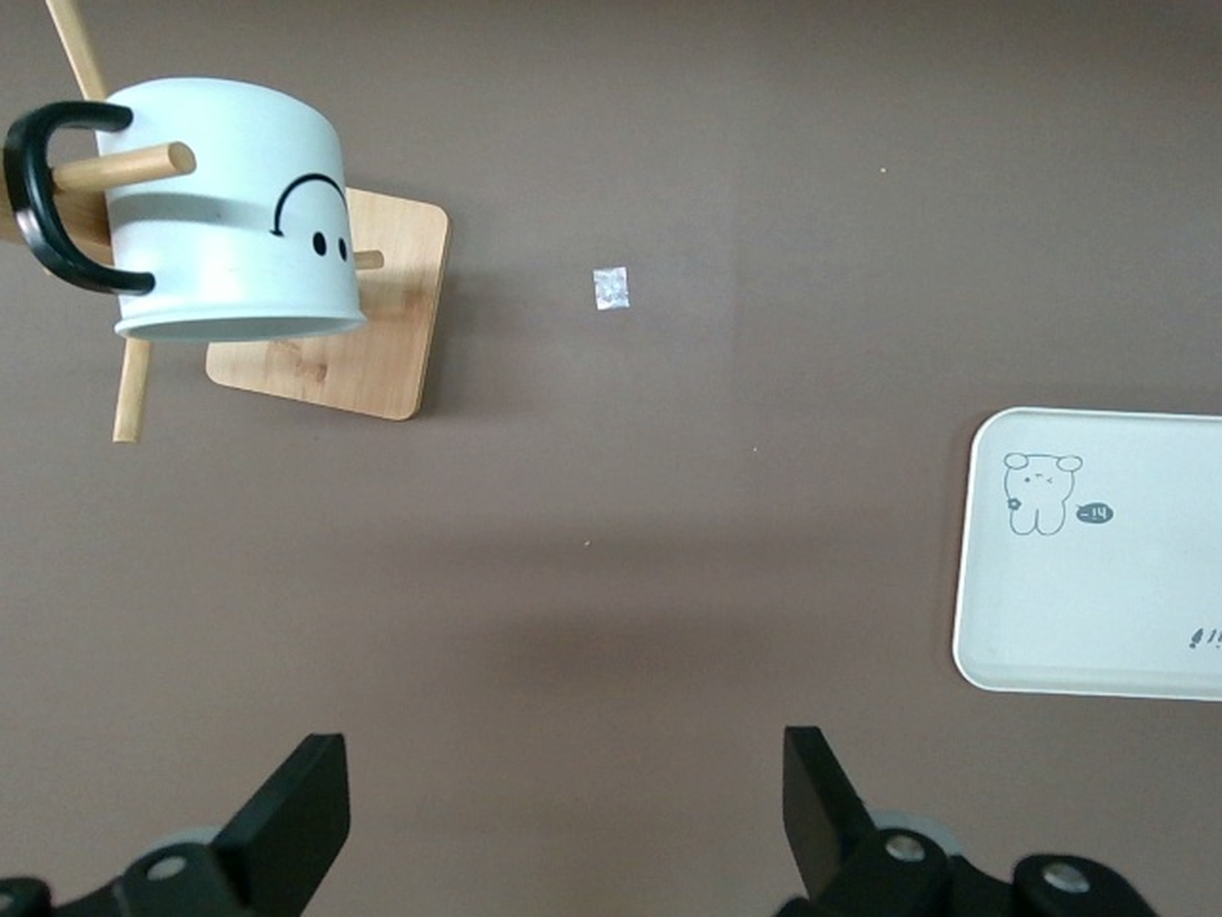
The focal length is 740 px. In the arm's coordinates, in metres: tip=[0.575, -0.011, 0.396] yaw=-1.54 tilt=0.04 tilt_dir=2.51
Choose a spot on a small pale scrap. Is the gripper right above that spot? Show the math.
Small pale scrap: pixel (613, 277)
Going straight down, the gripper lands at: (617, 484)
Error right in the image ≈ 0.000 m
Error up in the image ≈ 0.156 m
Image right, in the arm's axes = (cos(yaw), sin(yaw)) = (cos(-1.54), sin(-1.54)) = (0.031, -1.000)
Image up, in the arm's axes = (-sin(yaw), cos(yaw)) = (1.000, 0.031)
Move = error right · image right + error up · image up = 0.000 · (0.031, -1.000) + 0.156 · (1.000, 0.031) = (0.156, 0.005) m
Goal = tip + move = (0.575, -0.011) + (0.156, 0.005) = (0.731, -0.006) m
Length of the move = √(0.156² + 0.005²) = 0.156 m
Lined up (within 0.02 m)? 0.156 ≥ 0.02, so no
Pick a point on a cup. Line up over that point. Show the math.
Cup: pixel (231, 249)
Going straight down, the gripper lands at: (617, 484)
Error right in the image ≈ -0.133 m
Error up in the image ≈ 0.132 m
Image right, in the arm's axes = (cos(yaw), sin(yaw)) = (cos(-1.54), sin(-1.54)) = (0.031, -1.000)
Image up, in the arm's axes = (-sin(yaw), cos(yaw)) = (1.000, 0.031)
Move = error right · image right + error up · image up = -0.133 · (0.031, -1.000) + 0.132 · (1.000, 0.031) = (0.128, 0.137) m
Goal = tip + move = (0.575, -0.011) + (0.128, 0.137) = (0.703, 0.126) m
Length of the move = √(0.128² + 0.137²) = 0.187 m
Lined up to begin with (within 0.02 m)? 0.187 ≥ 0.02, so no
